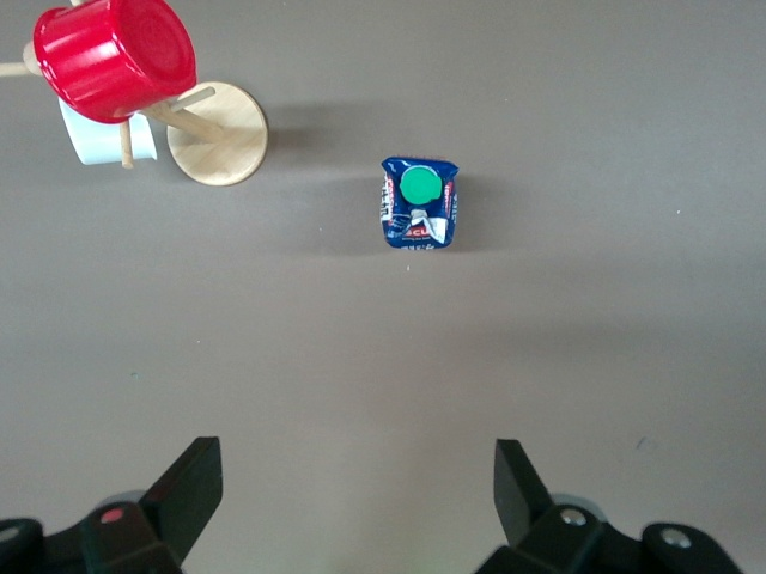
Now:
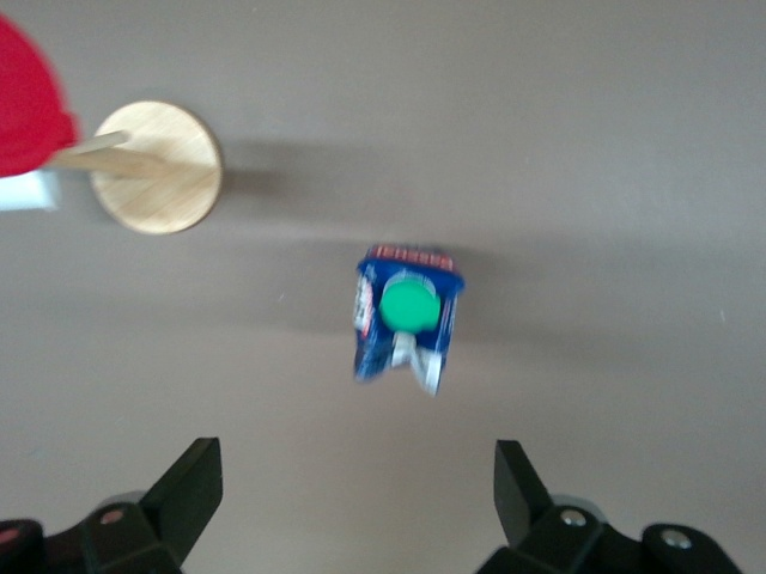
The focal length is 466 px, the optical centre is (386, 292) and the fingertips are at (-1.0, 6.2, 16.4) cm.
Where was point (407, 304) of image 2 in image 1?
[418, 182]
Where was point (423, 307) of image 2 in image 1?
[429, 185]
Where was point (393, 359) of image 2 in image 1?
[411, 225]
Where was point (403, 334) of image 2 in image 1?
[418, 210]
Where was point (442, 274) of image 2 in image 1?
[441, 163]
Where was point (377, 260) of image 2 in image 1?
[395, 158]
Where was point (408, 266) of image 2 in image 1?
[417, 161]
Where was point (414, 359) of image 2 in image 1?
[426, 222]
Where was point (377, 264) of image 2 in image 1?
[395, 162]
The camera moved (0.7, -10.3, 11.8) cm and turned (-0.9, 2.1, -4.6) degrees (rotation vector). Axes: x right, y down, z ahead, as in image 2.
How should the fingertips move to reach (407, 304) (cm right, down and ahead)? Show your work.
In image 1: (418, 182)
Lens distortion: small
Corrected for the turn = (418, 182) rotated by (0.9, -2.1, 4.6) degrees = (410, 177)
Parallax in y = 177 - 304 = -127 px
Pixels from centre = 177 - 292 = -115 px
Depth = (focal length * move down - pixels from centre * move ahead) / parallax = (466 * (-10.3) - (-115) * 11.8) / (-127) = (-4799.8 - (-1357)) / (-127) = -3442.8 / (-127) = 27.1 cm
Right of the camera = (x - centre x) * depth / focal length = (407 - 386) * 27.1 / 466 = 1.2 cm
Down from the camera = (y - centre y) * depth / focal length = (304 - 292) * 27.1 / 466 = 0.7 cm
Offset = (right, down, depth) - fingertips = (1.2, 0.7, 27.1) - (-1.0, 6.2, 16.4) = (2.2, -5.5, 10.7) cm
Is that point where the fingertips would close? no
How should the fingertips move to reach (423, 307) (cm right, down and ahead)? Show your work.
In image 1: (429, 185)
Lens distortion: small
Corrected for the turn = (429, 185) rotated by (0.9, -2.1, 4.6) degrees = (421, 181)
Parallax in y = 181 - 307 = -126 px
Pixels from centre = 181 - 292 = -111 px
Depth = (focal length * move down - pixels from centre * move ahead) / parallax = (466 * (-10.3) - (-111) * 11.8) / (-126) = (-4799.8 - (-1309.8)) / (-126) = -3490 / (-126) = 27.7 cm
Right of the camera = (x - centre x) * depth / focal length = (423 - 386) * 27.7 / 466 = 2.2 cm
Down from the camera = (y - centre y) * depth / focal length = (307 - 292) * 27.7 / 466 = 0.9 cm
Offset = (right, down, depth) - fingertips = (2.2, 0.9, 27.7) - (-1.0, 6.2, 16.4) = (3.2, -5.3, 11.3) cm
Is that point where the fingertips would close? no
